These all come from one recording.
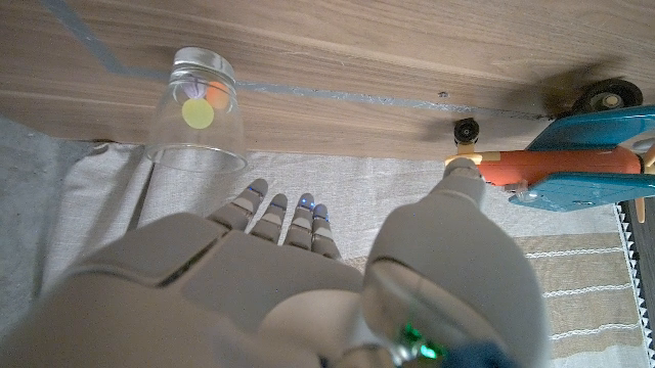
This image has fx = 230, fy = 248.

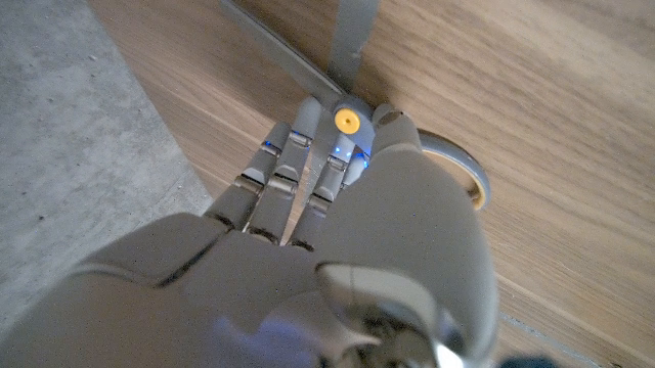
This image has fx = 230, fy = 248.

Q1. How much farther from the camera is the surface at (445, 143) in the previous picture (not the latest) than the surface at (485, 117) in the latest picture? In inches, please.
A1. 16.7

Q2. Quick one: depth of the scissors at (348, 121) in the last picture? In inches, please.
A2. 4.7

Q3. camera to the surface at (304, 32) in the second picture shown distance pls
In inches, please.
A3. 4.3

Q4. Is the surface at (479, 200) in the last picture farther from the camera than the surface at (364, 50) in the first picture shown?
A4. No

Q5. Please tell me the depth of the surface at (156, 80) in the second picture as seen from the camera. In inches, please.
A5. 7.5

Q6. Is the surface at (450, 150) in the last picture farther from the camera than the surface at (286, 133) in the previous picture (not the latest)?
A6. No

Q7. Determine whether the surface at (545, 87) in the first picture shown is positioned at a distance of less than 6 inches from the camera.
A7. No

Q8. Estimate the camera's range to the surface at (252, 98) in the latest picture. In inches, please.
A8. 6.2

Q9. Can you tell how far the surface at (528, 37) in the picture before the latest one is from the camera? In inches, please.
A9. 9.4

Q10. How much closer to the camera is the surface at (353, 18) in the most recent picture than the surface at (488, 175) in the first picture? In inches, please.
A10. 11.7

